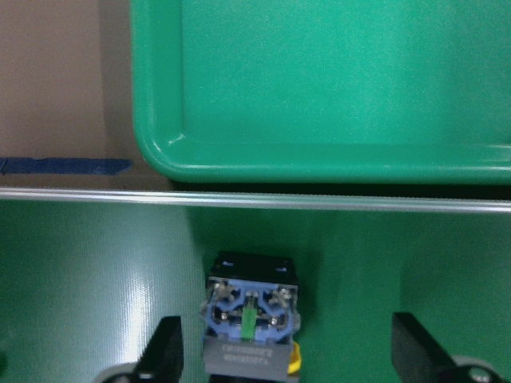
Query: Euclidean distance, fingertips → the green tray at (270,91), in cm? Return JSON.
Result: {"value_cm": 12.9}
